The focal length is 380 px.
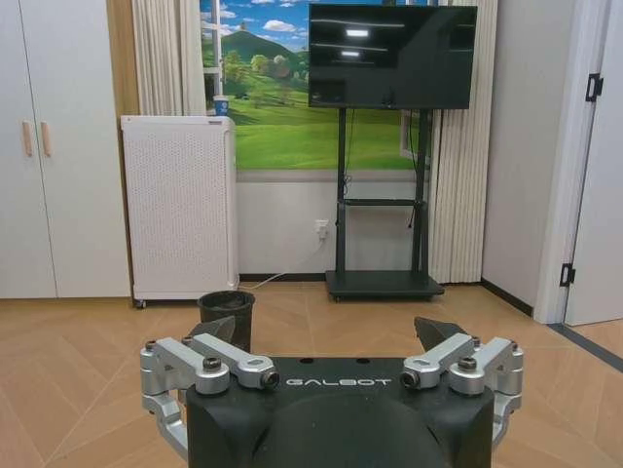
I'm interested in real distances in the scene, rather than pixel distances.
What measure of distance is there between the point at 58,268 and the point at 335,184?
1.699 metres

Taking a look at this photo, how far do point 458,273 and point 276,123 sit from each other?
1.565 metres

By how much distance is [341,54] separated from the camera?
215.6cm

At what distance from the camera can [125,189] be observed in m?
2.021

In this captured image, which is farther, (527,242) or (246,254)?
(246,254)

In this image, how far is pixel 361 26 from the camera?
2.127m

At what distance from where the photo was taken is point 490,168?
247.4cm

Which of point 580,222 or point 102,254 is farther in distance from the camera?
point 102,254

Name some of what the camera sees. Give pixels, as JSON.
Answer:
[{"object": "bin", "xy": [226, 310]}]

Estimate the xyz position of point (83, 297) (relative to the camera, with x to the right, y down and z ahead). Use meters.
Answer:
(-1.254, 0.338, 2.107)

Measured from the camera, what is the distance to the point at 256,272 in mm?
2645

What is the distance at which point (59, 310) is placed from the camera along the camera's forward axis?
6.847 feet

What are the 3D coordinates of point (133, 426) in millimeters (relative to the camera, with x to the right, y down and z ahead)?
(-549, 596, 1189)

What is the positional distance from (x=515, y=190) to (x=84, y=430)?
7.697 ft

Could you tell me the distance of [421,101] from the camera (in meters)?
2.229

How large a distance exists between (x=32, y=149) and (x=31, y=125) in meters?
0.120

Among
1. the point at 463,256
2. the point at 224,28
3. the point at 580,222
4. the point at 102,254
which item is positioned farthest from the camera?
the point at 463,256

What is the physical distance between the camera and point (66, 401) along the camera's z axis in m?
1.308
